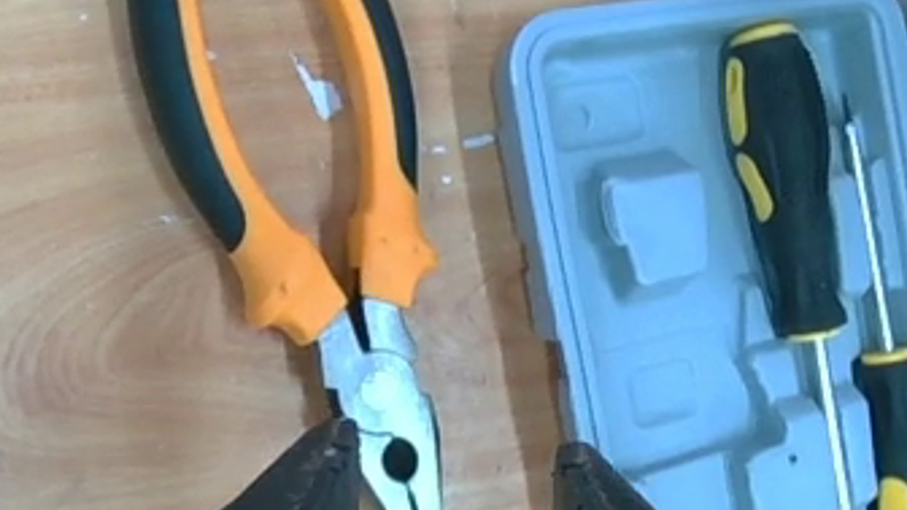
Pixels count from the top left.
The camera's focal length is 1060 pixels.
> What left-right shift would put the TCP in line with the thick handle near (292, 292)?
It comes to 3.7 cm to the left.
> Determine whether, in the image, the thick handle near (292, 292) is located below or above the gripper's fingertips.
In the image, the thick handle near (292, 292) is above the gripper's fingertips.
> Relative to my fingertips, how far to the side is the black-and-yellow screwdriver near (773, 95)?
Approximately 7.9 cm to the right.
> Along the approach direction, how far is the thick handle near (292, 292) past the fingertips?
Looks like 7.4 cm.
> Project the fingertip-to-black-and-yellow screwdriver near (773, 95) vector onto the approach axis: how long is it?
Something like 13.9 cm.
